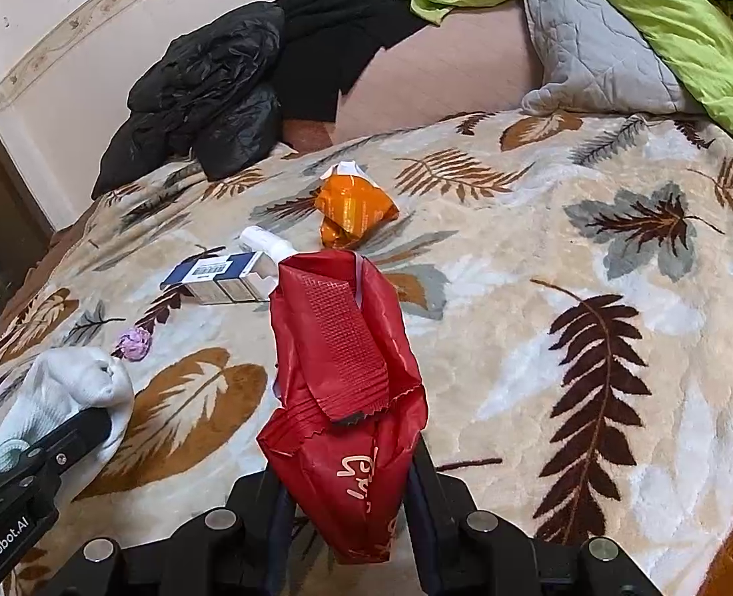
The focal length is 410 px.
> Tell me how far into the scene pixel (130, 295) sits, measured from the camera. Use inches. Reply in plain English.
Maybe 15.8 inches.
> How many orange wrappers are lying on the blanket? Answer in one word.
One
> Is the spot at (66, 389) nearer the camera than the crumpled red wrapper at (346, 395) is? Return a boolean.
False
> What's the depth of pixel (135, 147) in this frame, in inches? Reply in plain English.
Its depth is about 27.3 inches.
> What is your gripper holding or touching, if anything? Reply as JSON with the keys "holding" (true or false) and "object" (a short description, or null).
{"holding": true, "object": "crumpled red wrapper"}
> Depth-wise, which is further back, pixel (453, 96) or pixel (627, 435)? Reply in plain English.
Pixel (453, 96), by depth.
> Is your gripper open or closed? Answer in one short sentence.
It is partly open, with its jaws on either side of an object.
